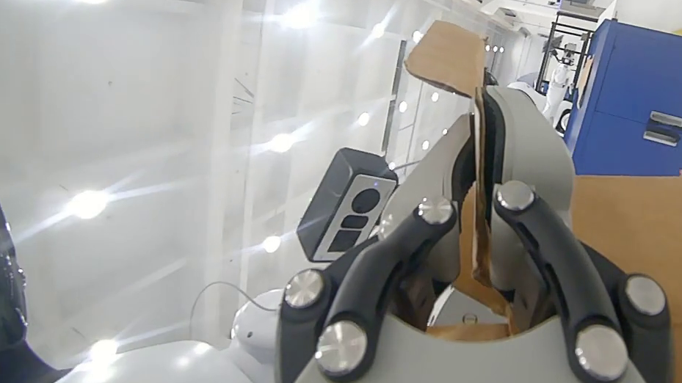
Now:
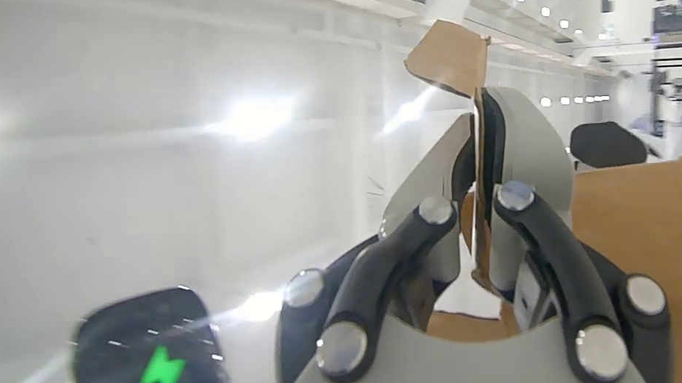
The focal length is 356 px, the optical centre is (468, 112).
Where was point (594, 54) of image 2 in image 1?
[501, 5]
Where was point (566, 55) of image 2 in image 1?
out of view
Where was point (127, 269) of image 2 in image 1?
out of view
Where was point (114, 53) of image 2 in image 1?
out of view
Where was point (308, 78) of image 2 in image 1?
out of view
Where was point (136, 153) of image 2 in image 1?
out of view
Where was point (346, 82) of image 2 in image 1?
out of view
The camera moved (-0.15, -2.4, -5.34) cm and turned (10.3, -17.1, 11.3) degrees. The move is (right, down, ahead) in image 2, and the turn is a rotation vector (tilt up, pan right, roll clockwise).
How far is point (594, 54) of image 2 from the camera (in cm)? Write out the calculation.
Match in image 1: (501, 5)
Lens distortion: small
Without the rotation = (501, 5) rotated by (-10.3, 17.1, -11.3) degrees = (594, 52)
Parallax in y = 52 - 54 = -2 px, too small to triangulate
Depth ≈ 726.0 cm
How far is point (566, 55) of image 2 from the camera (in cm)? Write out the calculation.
Match in image 1: out of view, so can't triangulate
Depth ≈ 764.0 cm
